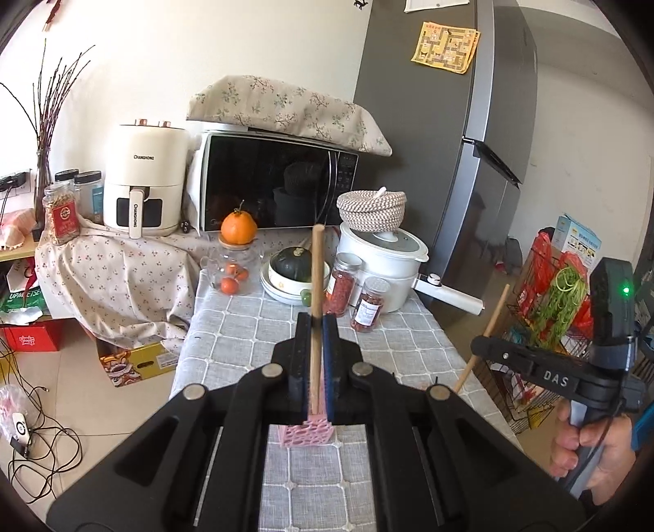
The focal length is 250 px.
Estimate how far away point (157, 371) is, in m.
0.59
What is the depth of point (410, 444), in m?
0.04
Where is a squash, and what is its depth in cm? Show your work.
Location: (291, 263)
Endpoints: (290, 247), (290, 279)
Size in pixels = 279 - 247 = 32 px
Real size: about 7.8 cm
Depth = focal length * real size / size in pixels = 250 * 7.8 / 32 = 60.9 cm
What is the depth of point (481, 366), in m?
0.64
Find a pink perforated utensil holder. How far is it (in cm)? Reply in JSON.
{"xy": [316, 431], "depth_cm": 26.5}
